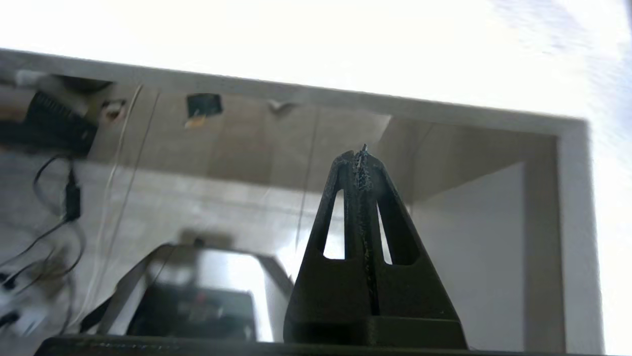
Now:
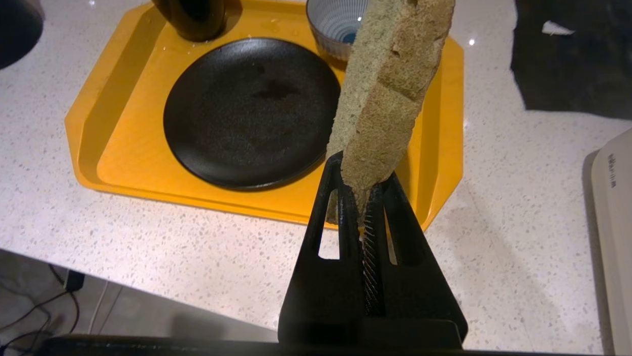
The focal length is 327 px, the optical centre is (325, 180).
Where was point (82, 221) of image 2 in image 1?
[68, 15]
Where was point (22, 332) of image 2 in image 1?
[28, 264]
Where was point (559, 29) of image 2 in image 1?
out of view
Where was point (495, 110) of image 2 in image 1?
out of view
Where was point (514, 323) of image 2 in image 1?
[558, 48]
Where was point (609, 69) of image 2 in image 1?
out of view
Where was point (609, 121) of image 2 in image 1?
out of view
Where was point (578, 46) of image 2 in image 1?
out of view
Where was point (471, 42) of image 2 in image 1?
out of view
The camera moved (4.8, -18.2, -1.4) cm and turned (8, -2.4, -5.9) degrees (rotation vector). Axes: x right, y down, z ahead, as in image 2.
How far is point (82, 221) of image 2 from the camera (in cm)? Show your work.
In image 1: (68, 15)
Lens distortion: small
Without the rotation = (68, 15) rotated by (-8, 2.4, 5.9) degrees = (118, 51)
Parallax in y = 51 - 221 = -170 px
Pixels from centre = 51 - 180 = -129 px
Depth = (focal length * move down - pixels from centre * move ahead) / parallax = (327 * (-18.2) - (-129) * (-1.4)) / (-170) = (-5951.4 - 180.6) / (-170) = -6132 / (-170) = 36.1 cm
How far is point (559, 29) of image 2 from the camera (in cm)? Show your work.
In image 1: out of view, so can't triangulate
Depth ~ 42.4 cm
